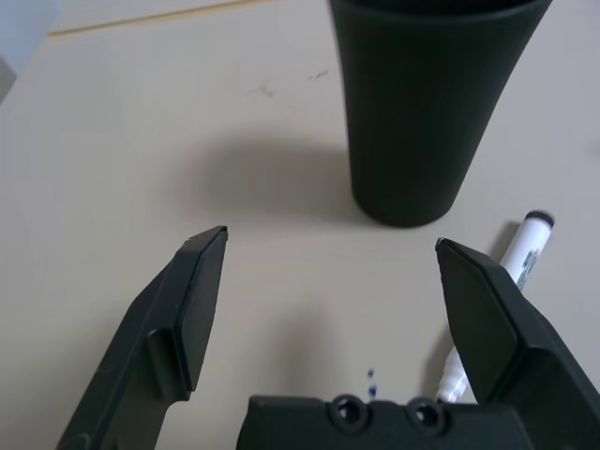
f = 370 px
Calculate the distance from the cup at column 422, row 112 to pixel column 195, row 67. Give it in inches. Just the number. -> 12.8
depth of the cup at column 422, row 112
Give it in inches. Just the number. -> 6.2
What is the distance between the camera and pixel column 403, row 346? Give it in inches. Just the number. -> 7.6
